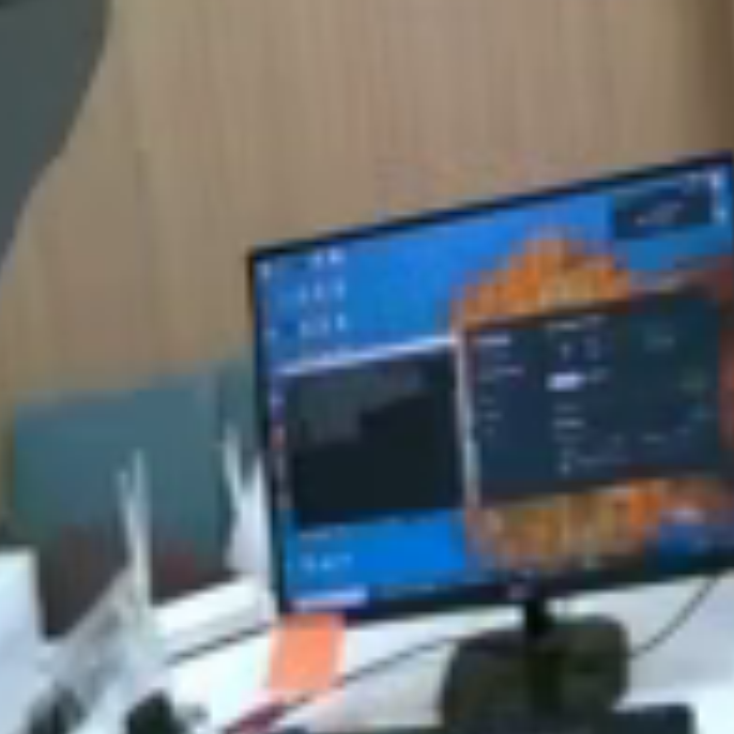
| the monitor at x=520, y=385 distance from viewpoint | 110 centimetres |
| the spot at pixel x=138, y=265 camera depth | 287 centimetres |
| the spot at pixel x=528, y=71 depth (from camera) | 271 centimetres |
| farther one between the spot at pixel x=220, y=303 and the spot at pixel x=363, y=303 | The spot at pixel x=220, y=303 |
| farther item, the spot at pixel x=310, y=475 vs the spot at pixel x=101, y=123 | The spot at pixel x=101, y=123 |
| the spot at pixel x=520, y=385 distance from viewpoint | 110 centimetres |
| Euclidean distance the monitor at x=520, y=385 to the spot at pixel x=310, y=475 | 25 centimetres |
